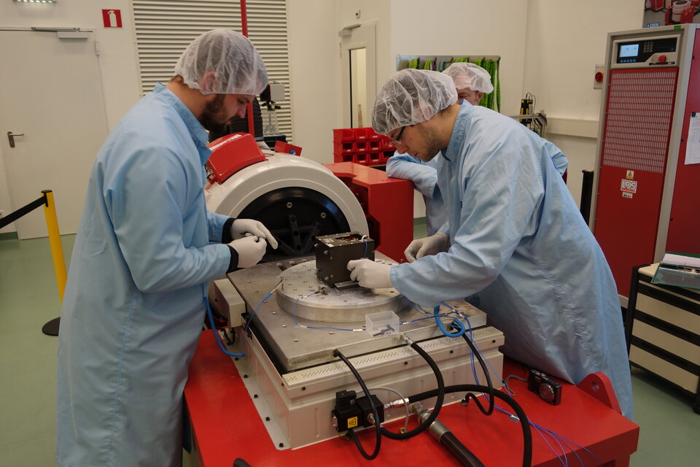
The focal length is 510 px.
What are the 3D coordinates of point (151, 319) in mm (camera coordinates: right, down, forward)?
(-431, 188, 1104)

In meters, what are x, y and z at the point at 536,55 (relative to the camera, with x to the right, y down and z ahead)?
(1.80, -1.71, 4.90)

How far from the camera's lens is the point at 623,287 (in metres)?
3.12

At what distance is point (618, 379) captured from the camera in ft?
4.44

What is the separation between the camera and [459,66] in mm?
2688

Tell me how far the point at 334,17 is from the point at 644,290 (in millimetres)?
4509

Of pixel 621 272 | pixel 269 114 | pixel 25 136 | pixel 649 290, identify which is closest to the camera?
pixel 649 290

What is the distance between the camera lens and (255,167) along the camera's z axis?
67.0 inches

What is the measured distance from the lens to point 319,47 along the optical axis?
5680 mm

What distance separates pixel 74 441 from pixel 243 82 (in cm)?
93

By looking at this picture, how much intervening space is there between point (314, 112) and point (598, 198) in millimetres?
3483

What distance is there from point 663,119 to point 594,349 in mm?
2070

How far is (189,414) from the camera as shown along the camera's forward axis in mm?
1104

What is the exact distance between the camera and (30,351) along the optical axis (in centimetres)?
294

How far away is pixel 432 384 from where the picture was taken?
1.09 m

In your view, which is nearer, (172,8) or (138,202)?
(138,202)

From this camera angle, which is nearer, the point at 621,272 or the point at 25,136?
the point at 621,272

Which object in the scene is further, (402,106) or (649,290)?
(649,290)

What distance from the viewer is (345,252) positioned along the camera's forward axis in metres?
1.23

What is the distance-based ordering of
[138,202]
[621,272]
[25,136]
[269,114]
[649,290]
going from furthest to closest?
1. [25,136]
2. [269,114]
3. [621,272]
4. [649,290]
5. [138,202]

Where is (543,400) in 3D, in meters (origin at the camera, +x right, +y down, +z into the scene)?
(0.43, 0.37, 1.14)

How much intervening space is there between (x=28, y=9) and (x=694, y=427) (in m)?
5.86

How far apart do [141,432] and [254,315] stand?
35 cm
